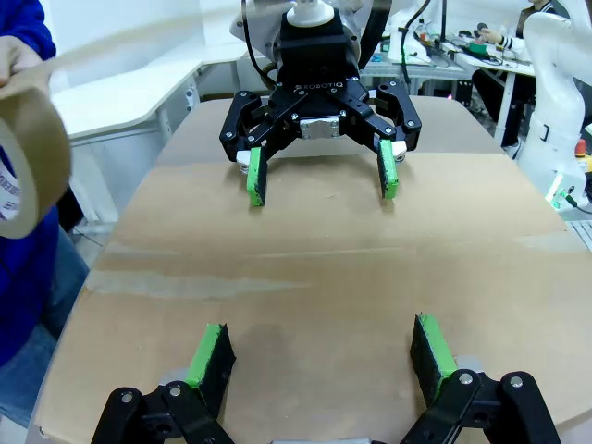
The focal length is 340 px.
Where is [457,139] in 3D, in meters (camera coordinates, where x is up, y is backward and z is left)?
(0.150, -0.517, -0.276)

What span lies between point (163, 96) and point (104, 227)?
1253 millimetres

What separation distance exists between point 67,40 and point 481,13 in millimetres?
3246

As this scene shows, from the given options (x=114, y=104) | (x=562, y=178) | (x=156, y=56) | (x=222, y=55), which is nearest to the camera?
(x=562, y=178)

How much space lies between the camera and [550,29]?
41.2 centimetres

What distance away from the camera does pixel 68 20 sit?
1.128 meters

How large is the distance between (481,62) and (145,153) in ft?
6.070

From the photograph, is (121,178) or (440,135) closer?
(440,135)

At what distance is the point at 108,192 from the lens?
160.7cm

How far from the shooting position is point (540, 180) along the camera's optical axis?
549mm

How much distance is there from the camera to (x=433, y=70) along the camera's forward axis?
4.422ft

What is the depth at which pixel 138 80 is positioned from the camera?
0.965m

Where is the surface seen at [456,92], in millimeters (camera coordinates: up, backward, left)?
(657, -1416, -779)

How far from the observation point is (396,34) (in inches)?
54.93

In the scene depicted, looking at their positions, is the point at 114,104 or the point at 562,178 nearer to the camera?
the point at 562,178

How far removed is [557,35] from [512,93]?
1319mm

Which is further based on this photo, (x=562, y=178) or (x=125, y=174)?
(x=125, y=174)

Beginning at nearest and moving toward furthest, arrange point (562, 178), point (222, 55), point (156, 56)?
point (562, 178) → point (222, 55) → point (156, 56)

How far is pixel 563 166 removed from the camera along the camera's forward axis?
51.1cm

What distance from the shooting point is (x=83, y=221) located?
5.785 ft

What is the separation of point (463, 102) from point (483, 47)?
13.26 inches

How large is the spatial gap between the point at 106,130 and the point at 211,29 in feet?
3.862

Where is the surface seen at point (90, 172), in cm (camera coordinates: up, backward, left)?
(28.7, -152.4, 108.5)
